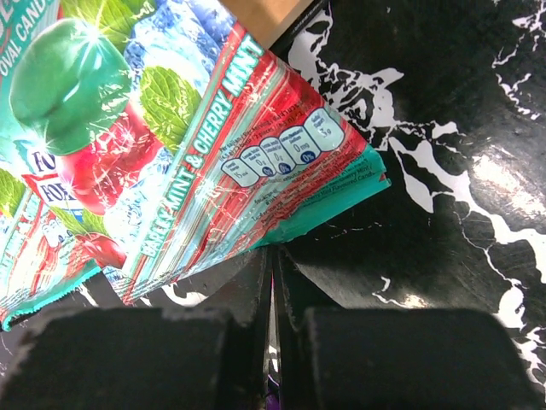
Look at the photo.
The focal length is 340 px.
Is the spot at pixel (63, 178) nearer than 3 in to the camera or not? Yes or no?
no

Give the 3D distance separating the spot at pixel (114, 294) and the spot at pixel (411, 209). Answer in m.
0.187 m

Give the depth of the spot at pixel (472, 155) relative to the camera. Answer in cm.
11.0 cm

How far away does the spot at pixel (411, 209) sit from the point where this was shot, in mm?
123 mm

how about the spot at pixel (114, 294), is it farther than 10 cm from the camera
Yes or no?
yes

